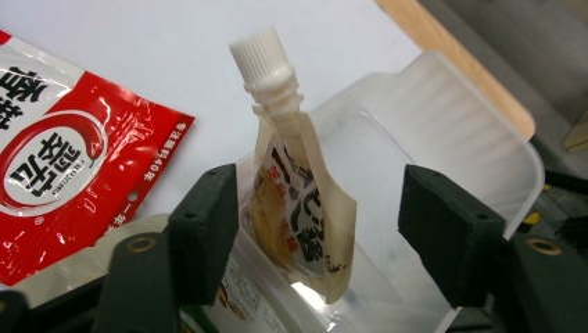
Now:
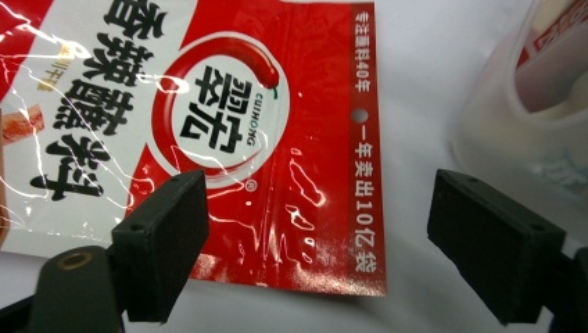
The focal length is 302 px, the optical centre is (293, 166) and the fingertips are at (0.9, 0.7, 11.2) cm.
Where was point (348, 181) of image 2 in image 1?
[96, 236]
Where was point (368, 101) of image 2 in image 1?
[144, 188]
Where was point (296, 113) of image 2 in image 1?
[96, 181]
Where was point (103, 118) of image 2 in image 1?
out of view
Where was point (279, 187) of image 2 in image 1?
[54, 229]
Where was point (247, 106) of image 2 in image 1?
[68, 167]
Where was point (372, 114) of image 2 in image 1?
[140, 197]
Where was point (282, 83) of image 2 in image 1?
[100, 158]
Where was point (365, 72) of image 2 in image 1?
[156, 167]
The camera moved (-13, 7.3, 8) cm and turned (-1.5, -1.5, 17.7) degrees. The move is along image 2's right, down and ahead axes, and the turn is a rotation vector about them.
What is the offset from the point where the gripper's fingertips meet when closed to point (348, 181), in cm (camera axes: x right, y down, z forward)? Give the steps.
Match in image 1: (96, 236)
Lens distortion: small
With the camera's turn undone = (96, 236) rotated by (1.5, 1.5, -17.7) degrees = (137, 281)
Shift in x = 137 - 348 = -211 px
Pixels from centre = 137 - 293 = -156 px
Depth = (focal length * move right - pixels from centre * move ahead) / shift = (302 * (-13) - (-156) * 8) / (-211) = (-3926 - (-1248)) / (-211) = -2678 / (-211) = 12.7 cm
Right of the camera = (x - centre x) * depth / focal length = (348 - 293) * 12.7 / 302 = 2.3 cm
Down from the camera = (y - centre y) * depth / focal length = (181 - 166) * 12.7 / 302 = 0.6 cm
Offset = (right, down, depth) - fingertips = (2.3, 0.6, 12.7) - (0.9, 0.7, 11.2) = (1.4, -0.1, 1.5) cm
Between the fingers? maybe
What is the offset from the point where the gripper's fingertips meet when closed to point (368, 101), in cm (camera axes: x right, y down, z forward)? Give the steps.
Match in image 1: (144, 188)
Lens distortion: small
With the camera's turn undone = (144, 188) rotated by (1.5, 1.5, -17.7) degrees = (166, 222)
Shift in x = 166 - 368 = -202 px
Pixels from centre = 166 - 293 = -127 px
Depth = (focal length * move right - pixels from centre * move ahead) / shift = (302 * (-13) - (-127) * 8) / (-202) = (-3926 - (-1016)) / (-202) = -2910 / (-202) = 14.4 cm
Right of the camera = (x - centre x) * depth / focal length = (368 - 293) * 14.4 / 302 = 3.6 cm
Down from the camera = (y - centre y) * depth / focal length = (101 - 166) * 14.4 / 302 = -3.1 cm
Offset = (right, down, depth) - fingertips = (3.6, -3.1, 14.4) - (0.9, 0.7, 11.2) = (2.7, -3.8, 3.2) cm
Between the fingers? no
